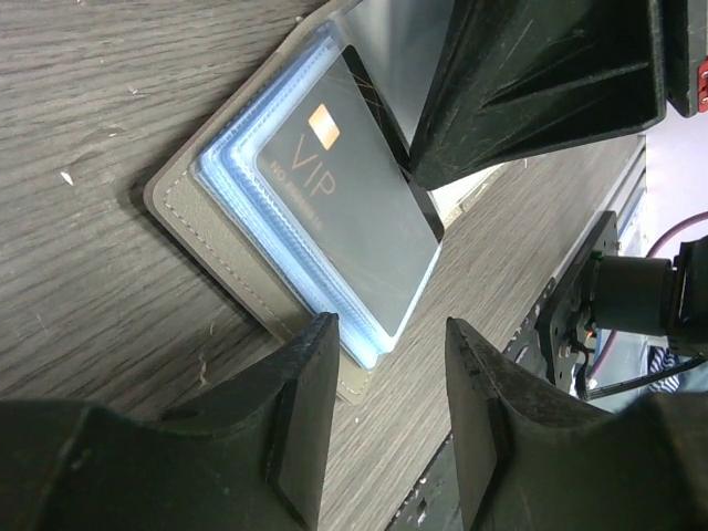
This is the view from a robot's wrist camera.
The range from the camera to the black VIP credit card at column 344, row 221 is 15.0 cm.
Of pixel column 383, row 281 and pixel column 222, row 152, the more remote from the camera is pixel column 383, row 281.
Depth-wise, of pixel column 268, row 97 and pixel column 267, row 403, the nearer is pixel column 267, row 403.
The estimated depth of pixel column 436, row 305 from the camera is 21.9 cm.
In this image, pixel column 674, row 139 is behind pixel column 389, row 94 by roughly 39.2 cm.
